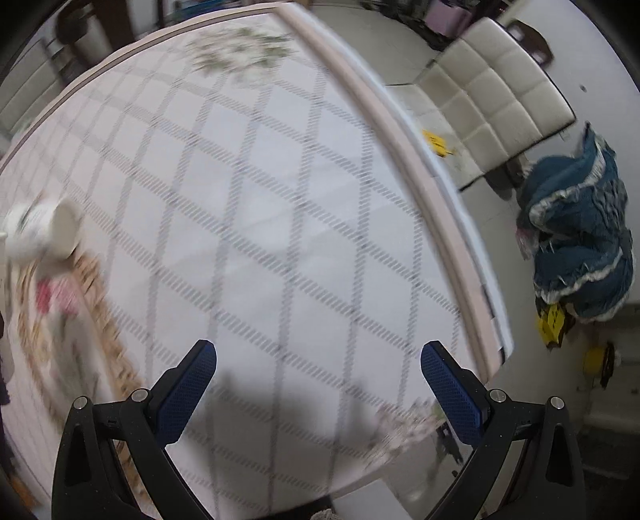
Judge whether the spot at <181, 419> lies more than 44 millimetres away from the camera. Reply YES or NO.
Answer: YES.
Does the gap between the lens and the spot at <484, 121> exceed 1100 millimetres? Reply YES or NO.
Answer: NO.
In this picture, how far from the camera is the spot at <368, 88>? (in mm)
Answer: It's about 241 millimetres away.
